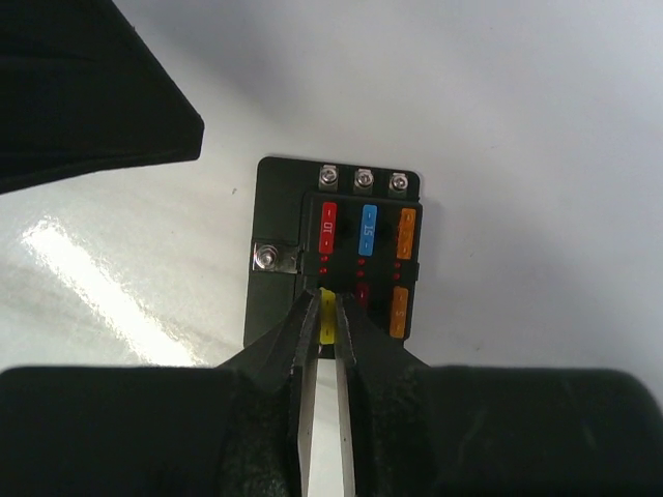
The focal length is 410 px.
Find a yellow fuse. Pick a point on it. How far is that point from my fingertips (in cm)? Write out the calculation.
Where the fingertips would meet: at (318, 300), depth ≈ 14.9 cm
Yellow fuse: at (327, 313), depth ≈ 14.2 cm
Ahead = object depth - fingertip depth = 14.2 - 14.9 = -0.7 cm
Right of the fingertips ≈ 0.3 cm
Down from the fingertips ≈ 0.4 cm
Distance = √(ahead² + right² + down²) = √((-0.7)² + 0.3² + 0.4²) = 0.9 cm
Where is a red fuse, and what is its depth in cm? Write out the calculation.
Position in the image: (327, 225)
Opposite edges: (325, 254), (330, 202)
Span in pixels = √((330 - 325)² + (254 - 202)²) = 52 px
Physical span ≈ 1.9 cm
Distance from the camera = focal length × physical span / span in pixels = 410 × 1.9 / 52 = 15.0 cm
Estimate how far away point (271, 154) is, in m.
0.176
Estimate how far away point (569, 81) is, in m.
0.185
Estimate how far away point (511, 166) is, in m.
0.186
